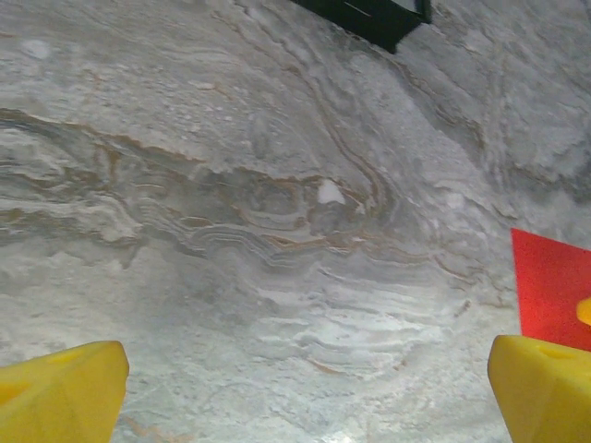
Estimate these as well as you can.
The depth at the surface at x=560, y=101 is 18.6 inches.
The surface at x=90, y=427 sits 3.1 inches from the camera.
The surface at x=383, y=214 appears at a camera distance of 10.6 inches.
